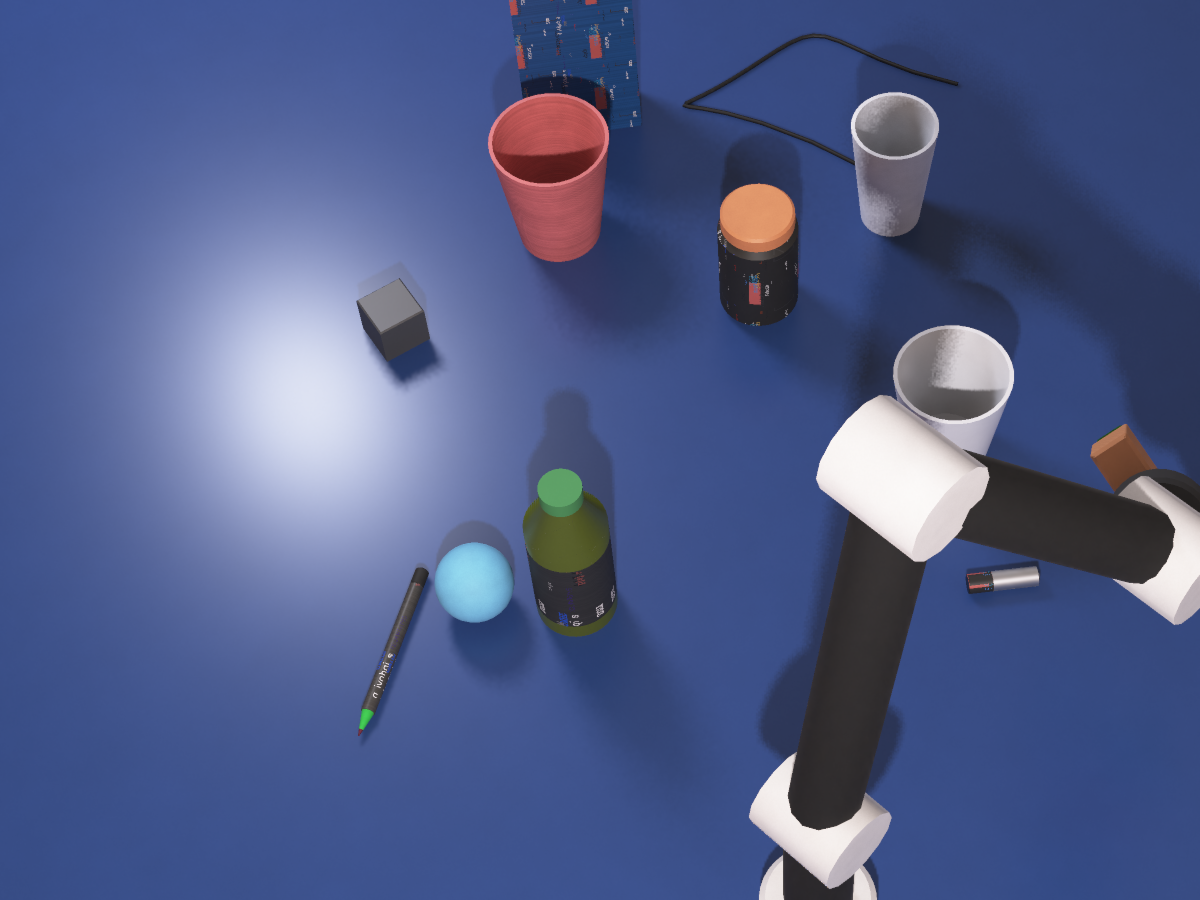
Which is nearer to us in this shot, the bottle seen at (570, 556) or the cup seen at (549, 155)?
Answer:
bottle
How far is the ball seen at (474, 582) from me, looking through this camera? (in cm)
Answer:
167
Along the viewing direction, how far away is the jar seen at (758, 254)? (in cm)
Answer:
176
